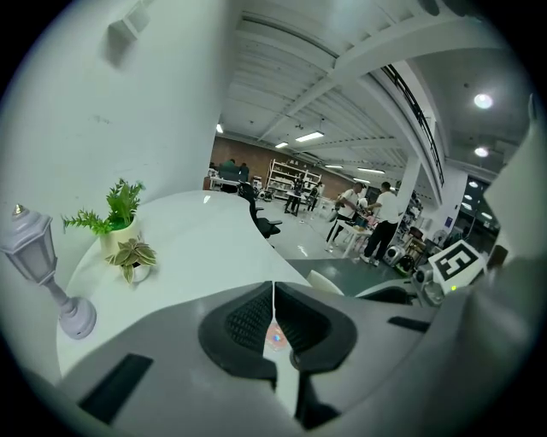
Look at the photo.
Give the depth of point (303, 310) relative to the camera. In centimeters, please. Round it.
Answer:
7 centimeters
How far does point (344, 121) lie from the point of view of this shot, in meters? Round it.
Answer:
2.27 meters
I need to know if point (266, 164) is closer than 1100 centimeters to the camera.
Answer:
yes
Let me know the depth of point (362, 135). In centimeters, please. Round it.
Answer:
251 centimeters
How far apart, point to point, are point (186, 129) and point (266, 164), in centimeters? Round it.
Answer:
463 centimeters
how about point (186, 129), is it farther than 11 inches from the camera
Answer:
yes
